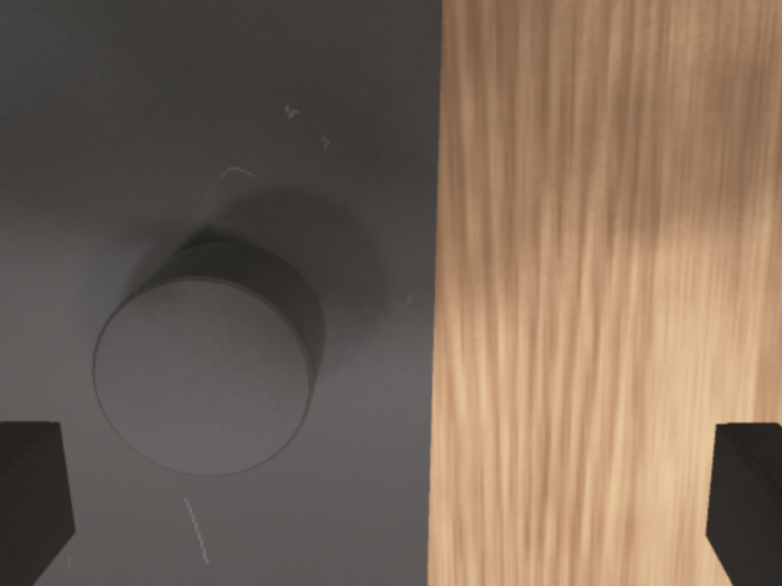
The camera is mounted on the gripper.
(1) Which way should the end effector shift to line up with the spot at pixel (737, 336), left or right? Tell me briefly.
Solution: I'm going with right.
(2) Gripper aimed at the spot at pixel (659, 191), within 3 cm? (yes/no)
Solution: No
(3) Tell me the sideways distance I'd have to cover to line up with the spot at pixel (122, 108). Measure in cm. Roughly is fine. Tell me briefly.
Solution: Should be 9 cm left.
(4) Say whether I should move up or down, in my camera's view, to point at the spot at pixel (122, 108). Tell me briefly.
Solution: Up.
